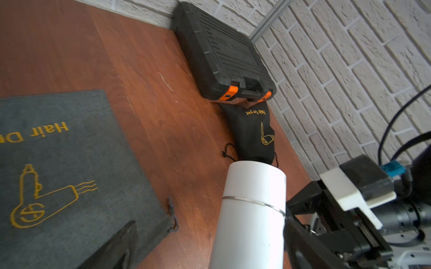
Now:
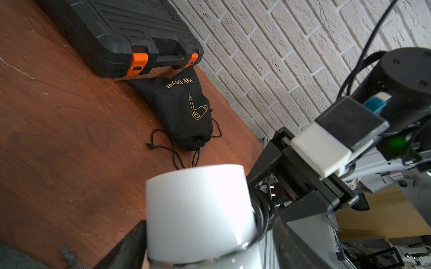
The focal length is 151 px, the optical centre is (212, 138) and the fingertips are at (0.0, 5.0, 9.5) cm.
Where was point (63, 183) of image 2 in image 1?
[175, 158]
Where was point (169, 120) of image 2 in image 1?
[242, 138]
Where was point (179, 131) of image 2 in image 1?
[248, 149]
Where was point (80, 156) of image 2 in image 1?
[185, 145]
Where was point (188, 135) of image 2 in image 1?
[255, 155]
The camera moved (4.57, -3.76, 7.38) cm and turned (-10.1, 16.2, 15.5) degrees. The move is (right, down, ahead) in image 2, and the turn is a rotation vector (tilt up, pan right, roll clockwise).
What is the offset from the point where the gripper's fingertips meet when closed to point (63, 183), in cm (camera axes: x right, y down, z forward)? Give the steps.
Match in image 1: (175, 158)
Lens distortion: small
Corrected for the turn = (175, 158) rotated by (10.1, -16.2, -15.5) degrees = (130, 148)
Disparity in x = 130 - 63 = 67 px
Pixels from centre = 130 - 212 = -82 px
Depth = (focal length * move right - pixels from centre * move ahead) / disparity = (151 * 4.57 - (-82) * 7.38) / 67 = (690.07 - (-605.16)) / 67 = 1295.23 / 67 = 19.3 cm
Right of the camera ~ -19.1 cm
Down from the camera ~ 5.3 cm
From the fingertips = (right, down, depth) - fingertips = (-19.1, 5.3, 19.3) - (0.0, 5.0, 9.5) = (-19.1, 0.3, 9.8) cm
Would the fingertips close on that exact spot? no
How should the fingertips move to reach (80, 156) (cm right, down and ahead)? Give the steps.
Match in image 1: (185, 145)
Lens distortion: small
Corrected for the turn = (185, 145) rotated by (10.1, -16.2, -15.5) degrees = (137, 132)
Disparity in x = 137 - 80 = 57 px
Pixels from centre = 137 - 212 = -75 px
Depth = (focal length * move right - pixels from centre * move ahead) / disparity = (151 * 4.57 - (-75) * 7.38) / 57 = (690.07 - (-553.5)) / 57 = 1243.57 / 57 = 21.8 cm
Right of the camera ~ -19.1 cm
Down from the camera ~ 2.4 cm
From the fingertips = (right, down, depth) - fingertips = (-19.1, 2.4, 21.8) - (0.0, 5.0, 9.5) = (-19.1, -2.6, 12.3) cm
Would the fingertips close on that exact spot? no
